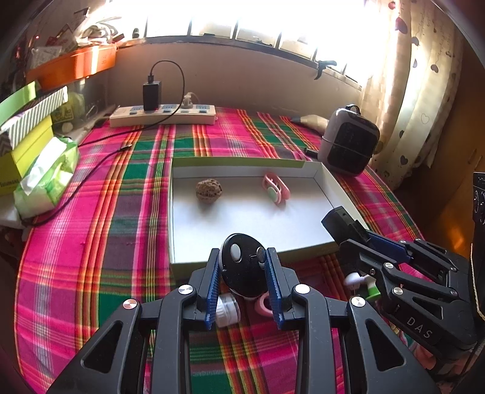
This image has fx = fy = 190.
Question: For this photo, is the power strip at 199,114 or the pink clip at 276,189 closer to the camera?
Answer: pink clip

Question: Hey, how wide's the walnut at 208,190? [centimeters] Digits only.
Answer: 3.2

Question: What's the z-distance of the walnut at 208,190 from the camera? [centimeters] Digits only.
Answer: 21.3

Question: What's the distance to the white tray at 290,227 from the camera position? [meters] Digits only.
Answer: 0.232

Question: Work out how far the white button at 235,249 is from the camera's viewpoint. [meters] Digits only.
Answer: 0.109

